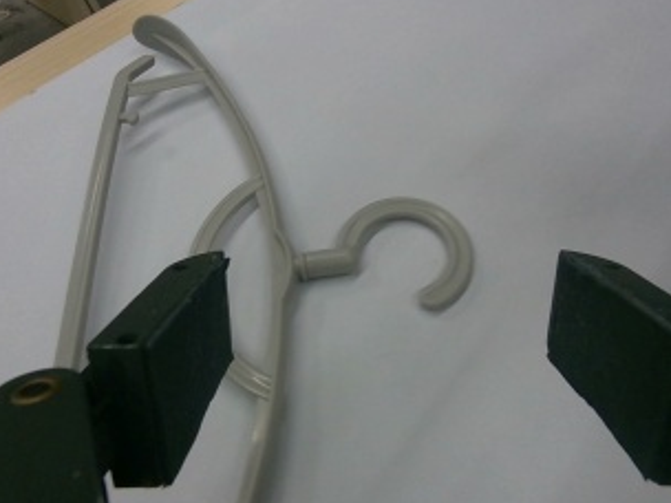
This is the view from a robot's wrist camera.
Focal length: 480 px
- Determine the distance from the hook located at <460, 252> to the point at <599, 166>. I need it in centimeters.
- roughly 9.7cm
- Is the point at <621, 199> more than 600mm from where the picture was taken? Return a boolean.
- false
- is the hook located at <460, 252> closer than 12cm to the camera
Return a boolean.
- false
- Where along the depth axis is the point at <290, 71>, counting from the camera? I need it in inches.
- roughly 12.6in
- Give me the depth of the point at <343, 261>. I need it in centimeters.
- roughly 22.4cm
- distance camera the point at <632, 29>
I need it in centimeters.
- roughly 30.7cm
